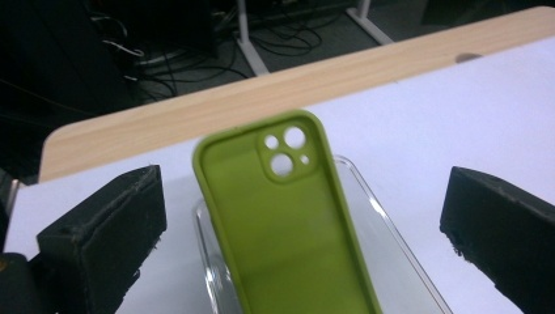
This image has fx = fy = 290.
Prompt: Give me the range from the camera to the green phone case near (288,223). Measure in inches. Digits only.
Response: 6.5

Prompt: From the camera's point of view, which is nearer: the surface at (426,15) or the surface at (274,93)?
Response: surface at (274,93)

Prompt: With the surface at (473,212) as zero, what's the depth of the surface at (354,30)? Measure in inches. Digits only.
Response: 62.5

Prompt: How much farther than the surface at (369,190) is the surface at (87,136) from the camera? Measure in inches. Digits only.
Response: 3.0

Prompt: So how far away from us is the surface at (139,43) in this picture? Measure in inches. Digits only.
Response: 53.2

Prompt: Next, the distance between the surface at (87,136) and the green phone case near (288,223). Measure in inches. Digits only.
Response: 11.2

